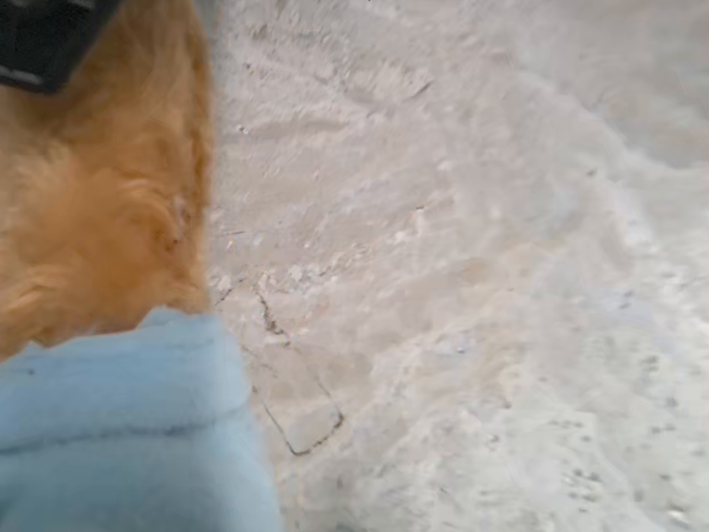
Work out which of the spot at pixel (293, 514) and the spot at pixel (157, 122) is closer to the camera.
Options: the spot at pixel (157, 122) | the spot at pixel (293, 514)

the spot at pixel (157, 122)

Range to the spot at pixel (509, 23)?
Options: 75.9 centimetres | 18.0 centimetres | 37.0 centimetres

18.0 centimetres

What depth does the camera see the spot at pixel (509, 358) at?
Options: 45.8 centimetres | 78.8 centimetres | 26.7 centimetres | 15.5 centimetres

15.5 centimetres

Estimate the distance between the camera and the spot at pixel (577, 524).
Options: 7.5 centimetres | 2.1 centimetres | 14.4 centimetres | 4.0 centimetres

14.4 centimetres

Give me the direct distance from the spot at pixel (509, 358) to the spot at pixel (157, 122).
Options: 7.8 centimetres | 11.0 centimetres | 5.5 centimetres

11.0 centimetres

